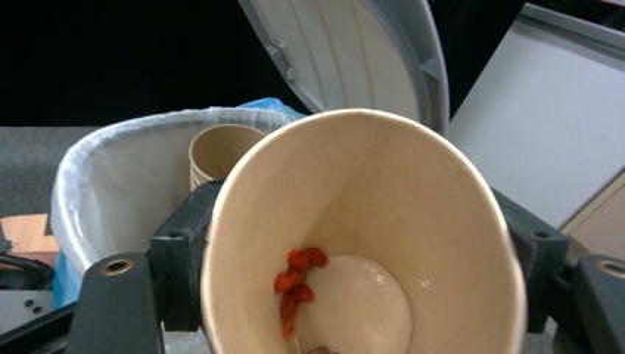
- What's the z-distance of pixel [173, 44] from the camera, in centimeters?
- 110.5 cm
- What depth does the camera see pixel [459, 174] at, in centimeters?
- 8.5 cm
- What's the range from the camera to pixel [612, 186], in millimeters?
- 1120 mm
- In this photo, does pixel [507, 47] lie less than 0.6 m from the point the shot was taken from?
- nope
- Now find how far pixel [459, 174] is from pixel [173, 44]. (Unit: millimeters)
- 1233 mm
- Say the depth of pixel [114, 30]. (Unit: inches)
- 40.8 in
